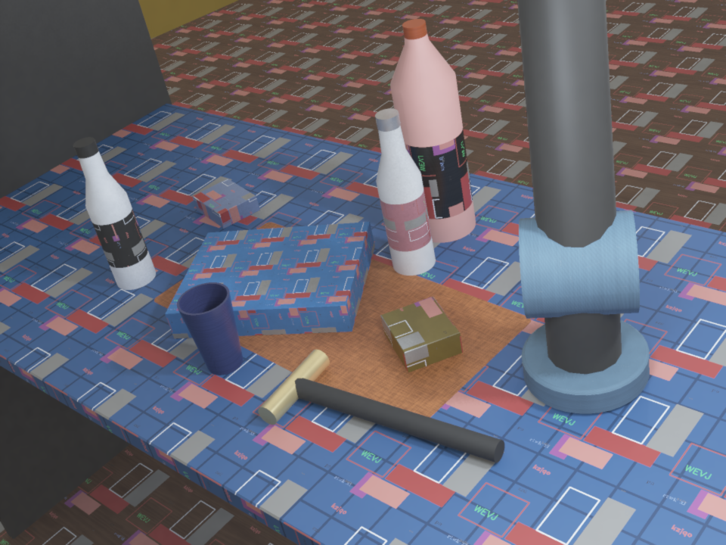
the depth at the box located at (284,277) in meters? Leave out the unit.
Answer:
1.28
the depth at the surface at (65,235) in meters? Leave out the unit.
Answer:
1.59
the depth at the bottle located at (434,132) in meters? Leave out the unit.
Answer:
1.27
